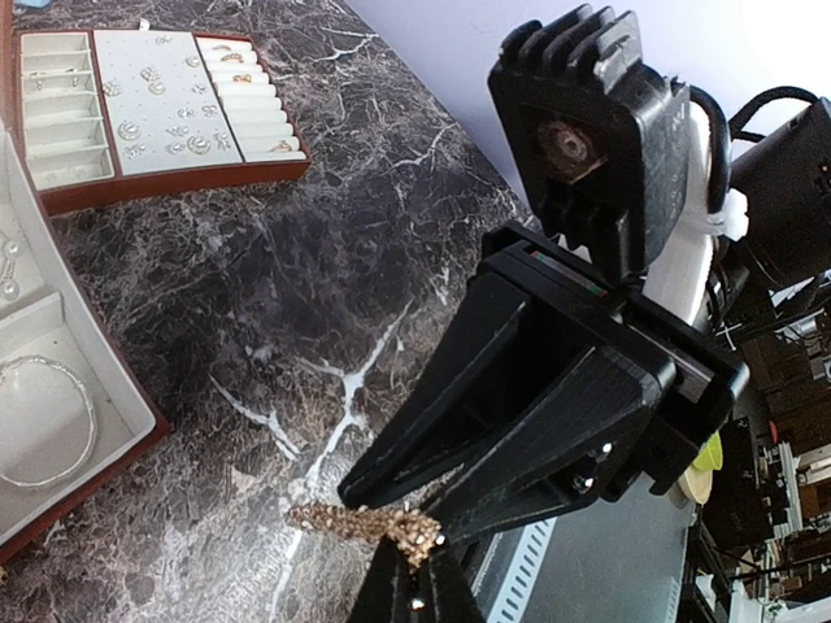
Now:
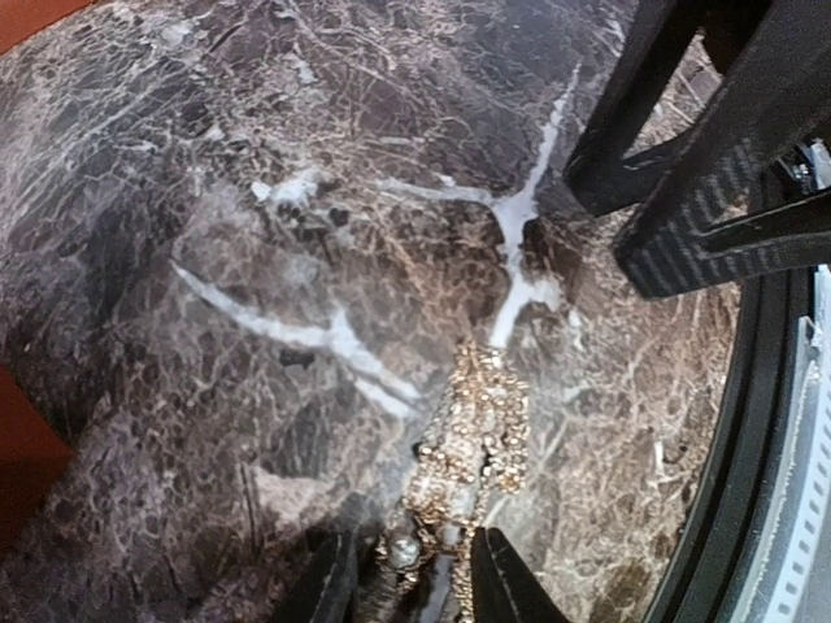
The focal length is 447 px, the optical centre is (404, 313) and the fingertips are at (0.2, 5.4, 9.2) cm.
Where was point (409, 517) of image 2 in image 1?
[288, 501]
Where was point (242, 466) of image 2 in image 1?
[226, 465]
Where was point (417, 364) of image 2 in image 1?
[300, 439]
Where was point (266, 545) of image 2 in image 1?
[231, 501]
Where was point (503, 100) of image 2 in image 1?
[361, 323]
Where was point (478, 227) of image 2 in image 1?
[335, 387]
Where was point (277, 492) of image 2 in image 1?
[239, 479]
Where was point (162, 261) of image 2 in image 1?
[204, 371]
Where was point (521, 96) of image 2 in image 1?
[371, 321]
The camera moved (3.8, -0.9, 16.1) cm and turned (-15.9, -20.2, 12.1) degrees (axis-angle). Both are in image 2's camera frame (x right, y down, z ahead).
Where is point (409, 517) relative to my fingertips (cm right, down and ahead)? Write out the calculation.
Same point in image 1: (288, 501)
Lens distortion: too large to triangulate
Estimated depth ≈ 10.3 cm
Right of the camera ≈ 0.1 cm
Down from the camera ≈ 5.1 cm
Offset = (right, down, depth) − fingertips = (0.1, 5.1, 10.3) − (0.2, 5.4, 9.2) = (-0.1, -0.3, 1.1) cm
If I closed now, would that point be between the fingertips? maybe
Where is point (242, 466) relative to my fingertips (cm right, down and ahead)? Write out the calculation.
Same point in image 1: (226, 465)
Lens distortion: too large to triangulate
Estimated depth ≈ 9.5 cm
Right of the camera ≈ -3.8 cm
Down from the camera ≈ 3.6 cm
Offset = (right, down, depth) − fingertips = (-3.8, 3.6, 9.5) − (0.2, 5.4, 9.2) = (-4.0, -1.8, 0.3) cm
If I closed now, would that point be between the fingertips? maybe
